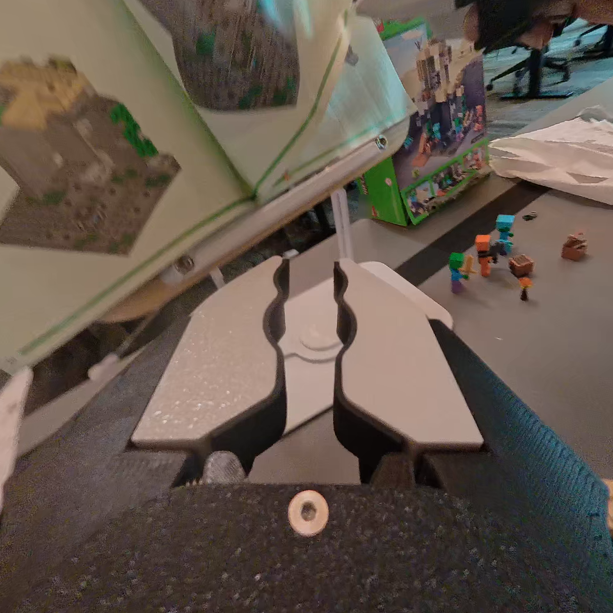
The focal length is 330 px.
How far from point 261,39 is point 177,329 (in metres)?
0.183

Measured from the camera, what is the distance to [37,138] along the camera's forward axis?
0.584 ft

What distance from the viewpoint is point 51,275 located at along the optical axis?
0.189m

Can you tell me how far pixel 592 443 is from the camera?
21.9 cm

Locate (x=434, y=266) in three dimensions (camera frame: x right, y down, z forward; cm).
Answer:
(15.7, -5.2, 39.6)

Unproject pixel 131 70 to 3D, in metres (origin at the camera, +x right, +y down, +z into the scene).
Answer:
(-0.104, -0.142, 0.190)

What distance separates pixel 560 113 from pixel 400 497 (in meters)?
0.874

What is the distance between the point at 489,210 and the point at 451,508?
487 mm

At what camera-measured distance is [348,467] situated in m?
0.261

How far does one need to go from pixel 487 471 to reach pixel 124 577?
58 millimetres

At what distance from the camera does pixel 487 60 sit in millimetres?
3953

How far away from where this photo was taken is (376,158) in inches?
11.38

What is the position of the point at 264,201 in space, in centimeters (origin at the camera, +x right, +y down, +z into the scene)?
(-2.9, -7.7, 23.3)

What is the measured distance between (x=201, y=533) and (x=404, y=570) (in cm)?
2.8

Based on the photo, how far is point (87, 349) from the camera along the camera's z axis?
6.120 feet

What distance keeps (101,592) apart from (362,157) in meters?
0.275

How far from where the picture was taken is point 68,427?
0.391m

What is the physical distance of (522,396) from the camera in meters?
0.255
